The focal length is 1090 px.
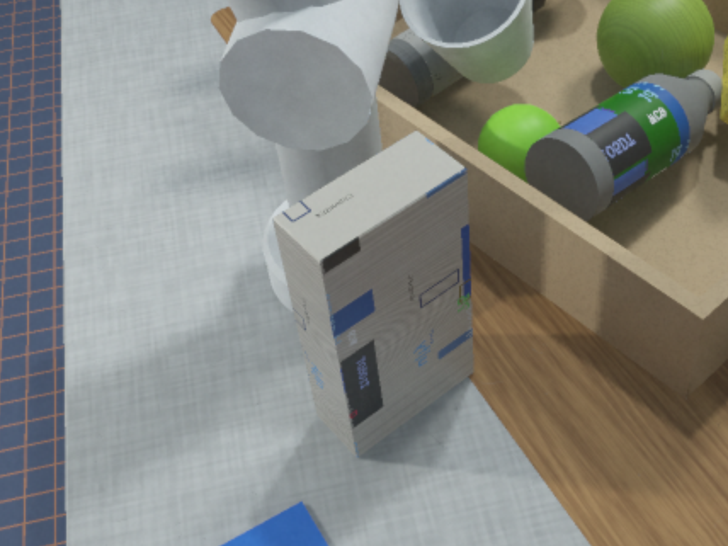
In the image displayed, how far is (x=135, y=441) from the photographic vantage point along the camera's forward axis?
647 millimetres

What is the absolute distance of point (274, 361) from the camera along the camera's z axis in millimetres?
675

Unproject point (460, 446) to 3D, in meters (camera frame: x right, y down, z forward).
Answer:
(0.055, 0.099, 0.623)

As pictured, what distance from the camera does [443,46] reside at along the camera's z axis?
693 millimetres

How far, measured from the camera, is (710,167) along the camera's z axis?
0.74m

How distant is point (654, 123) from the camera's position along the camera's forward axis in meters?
0.68

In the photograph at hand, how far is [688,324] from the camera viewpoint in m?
0.58

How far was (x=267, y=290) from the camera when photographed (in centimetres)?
71.4

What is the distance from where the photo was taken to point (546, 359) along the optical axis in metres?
0.66

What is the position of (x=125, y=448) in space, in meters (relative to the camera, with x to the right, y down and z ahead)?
(-0.140, 0.103, 0.645)

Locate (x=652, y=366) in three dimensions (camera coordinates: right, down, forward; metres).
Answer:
(0.170, 0.055, 0.637)

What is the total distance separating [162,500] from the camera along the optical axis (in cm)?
61.9
